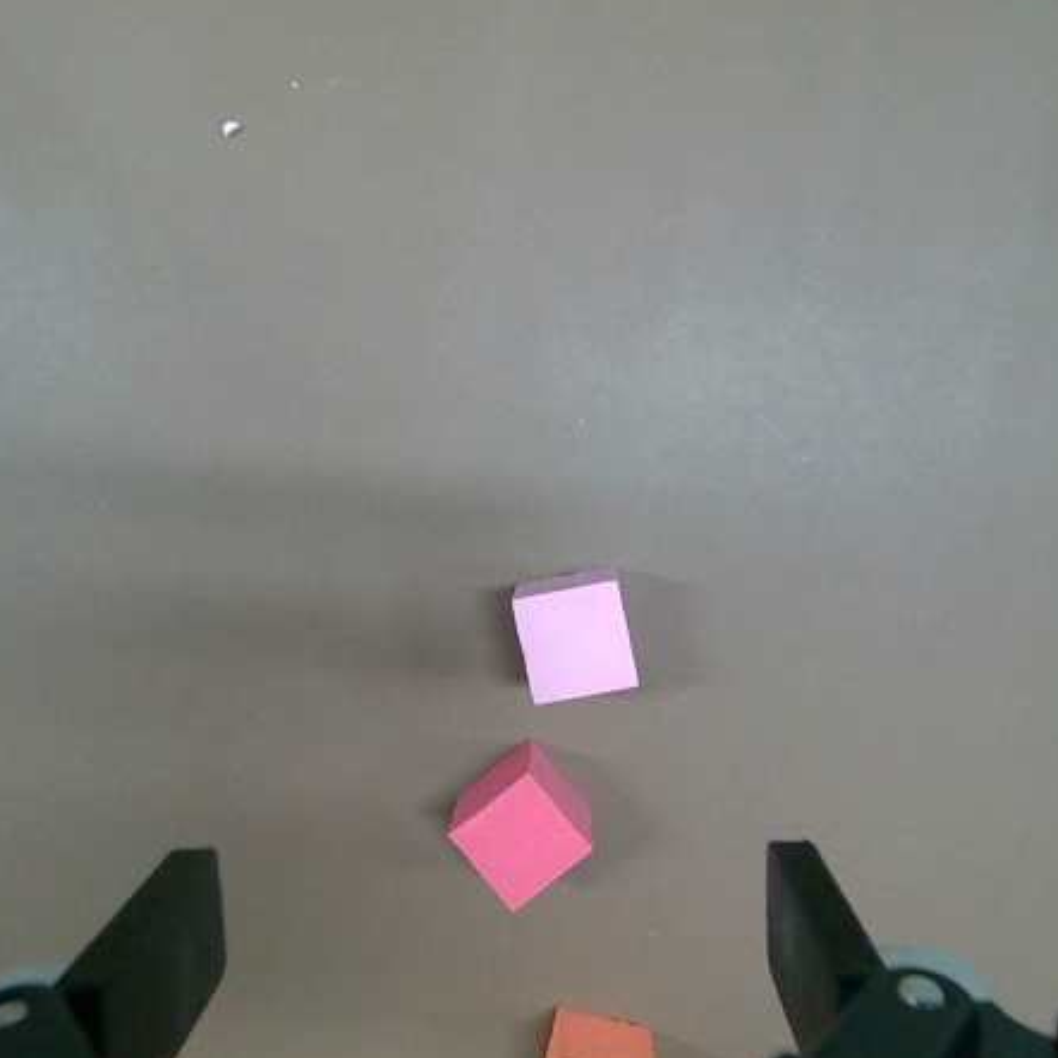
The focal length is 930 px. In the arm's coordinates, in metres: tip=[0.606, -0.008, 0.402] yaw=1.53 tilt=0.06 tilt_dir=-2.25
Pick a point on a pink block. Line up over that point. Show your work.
Pink block: at (570, 623)
Spot straight below the gripper: (565, 562)
Gap right in the image ≈ 0.004 m
Gap up in the image ≈ -0.027 m
Image right, in the arm's axes = (cos(yaw), sin(yaw)) = (cos(1.53), sin(1.53)) = (0.041, 0.999)
Image up, in the arm's axes = (-sin(yaw), cos(yaw)) = (-0.999, 0.041)
Move = gap right × image right + gap up × image up = 0.004 × (0.041, 0.999) + (-0.027) × (-0.999, 0.041) = (0.027, 0.003) m
Goal = tip + move = (0.606, -0.008) + (0.027, 0.003) = (0.633, -0.005) m
Distance to move = √(0.027² + 0.003²) = 0.027 m
Lined up before moving (within 0.02 m)? 0.027 ≥ 0.02, so no
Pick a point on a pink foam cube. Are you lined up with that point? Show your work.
Pink foam cube: at (523, 819)
Spot straight below the gripper: (565, 562)
Gap right in the image ≈ -0.023 m
Gap up in the image ≈ -0.138 m
Image right, in the arm's axes = (cos(yaw), sin(yaw)) = (cos(1.53), sin(1.53)) = (0.041, 0.999)
Image up, in the arm's axes = (-sin(yaw), cos(yaw)) = (-0.999, 0.041)
Move = gap right × image right + gap up × image up = -0.023 × (0.041, 0.999) + (-0.138) × (-0.999, 0.041) = (0.137, -0.029) m
Goal = tip + move = (0.606, -0.008) + (0.137, -0.029) = (0.743, -0.037) m
Distance to move = √(0.137² + (-0.029)²) = 0.140 m
Lined up (within 0.02 m)? 0.140 ≥ 0.02, so no
